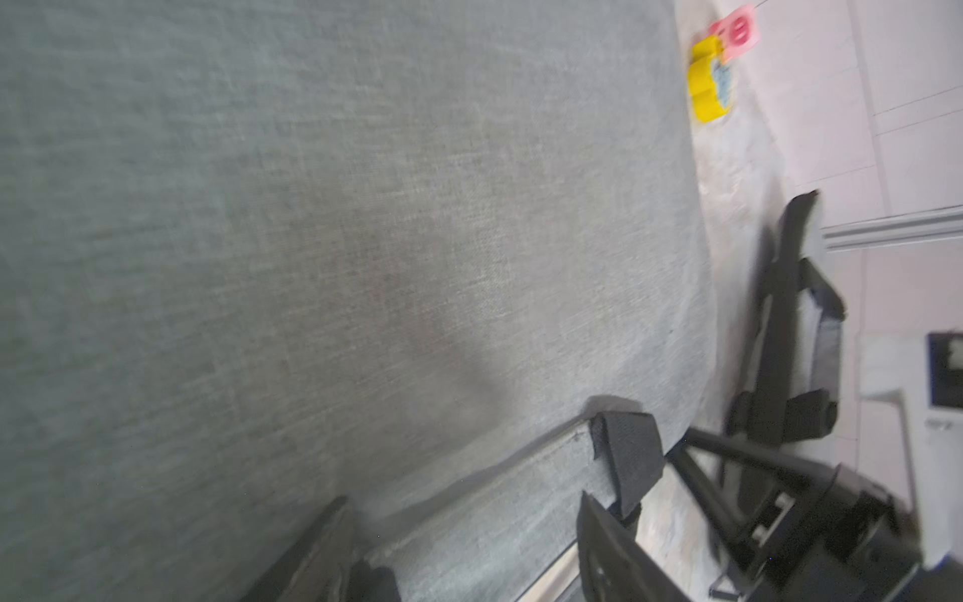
sideways move to the yellow toy:
7.1 inches to the right
the pink mouse along-axis offset from the gripper tips:
10.4 inches
required lateral move for the pink mouse:
Right
measured depth of the yellow toy:
10.0 inches
Tool tip up/down in camera frame to the pink mouse:
Up
